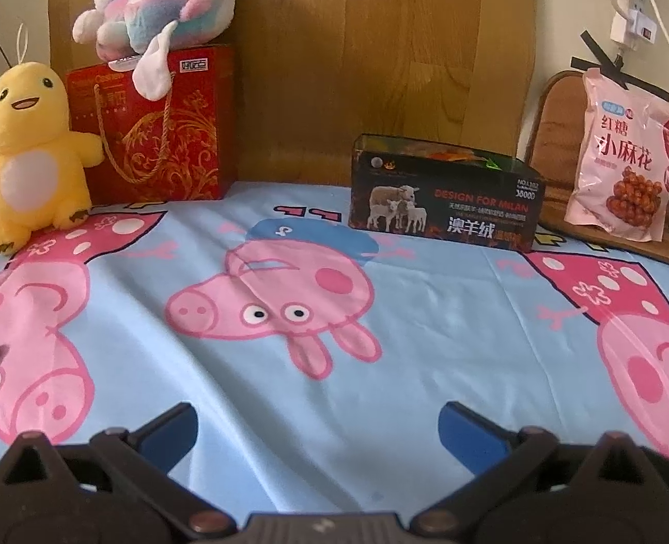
Tell me the distance from the viewpoint to the spot at (267,146). (in meters) 0.532 m.
Which is closer to where the photo was taken from, the spot at (519,458) or the spot at (581,275)? The spot at (519,458).
Report the depth value at the spot at (312,443). (in meters) 0.181 m.
The spot at (395,480) closer than the spot at (491,245)? Write 1 for yes and 0 for no. 1
Need depth of the spot at (267,341) from the camera. (in meters) 0.240 m.
how far apart the spot at (519,458) and the spot at (395,480)
(in meters) 0.111 m.
